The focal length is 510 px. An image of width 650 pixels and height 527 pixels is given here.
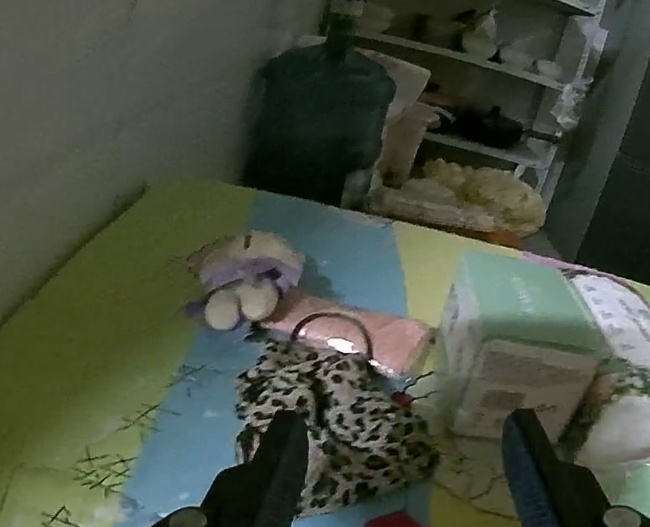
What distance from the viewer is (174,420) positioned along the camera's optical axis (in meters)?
0.228

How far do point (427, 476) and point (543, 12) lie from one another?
2.241m

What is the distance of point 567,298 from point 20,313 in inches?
12.70

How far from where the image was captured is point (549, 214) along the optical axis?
224.3 cm

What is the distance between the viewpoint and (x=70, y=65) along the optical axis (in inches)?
11.73

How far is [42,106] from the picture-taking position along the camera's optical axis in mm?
279

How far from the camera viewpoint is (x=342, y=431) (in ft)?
0.723

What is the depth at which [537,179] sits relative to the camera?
1.984 m

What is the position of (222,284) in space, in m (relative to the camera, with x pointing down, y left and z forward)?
(0.011, 0.058, 0.286)

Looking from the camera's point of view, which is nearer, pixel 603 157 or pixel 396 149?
pixel 396 149

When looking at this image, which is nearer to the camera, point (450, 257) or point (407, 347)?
point (407, 347)

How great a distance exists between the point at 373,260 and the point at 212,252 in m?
0.126

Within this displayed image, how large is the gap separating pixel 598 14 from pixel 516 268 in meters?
1.871

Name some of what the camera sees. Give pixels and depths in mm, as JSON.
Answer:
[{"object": "spotted pouch", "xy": [345, 425], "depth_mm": 223}, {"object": "small stuffed toy", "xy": [242, 277], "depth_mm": 285}, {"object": "colorful table mat", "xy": [21, 399], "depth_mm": 218}, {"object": "pink cloth", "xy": [365, 336], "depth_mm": 285}]

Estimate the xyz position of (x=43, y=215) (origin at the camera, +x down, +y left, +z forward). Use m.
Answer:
(-0.034, 0.194, 0.311)

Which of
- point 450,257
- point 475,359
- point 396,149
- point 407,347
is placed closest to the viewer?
point 475,359

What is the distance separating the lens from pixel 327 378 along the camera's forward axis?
0.786 feet

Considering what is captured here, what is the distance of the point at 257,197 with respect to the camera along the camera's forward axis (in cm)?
47.9
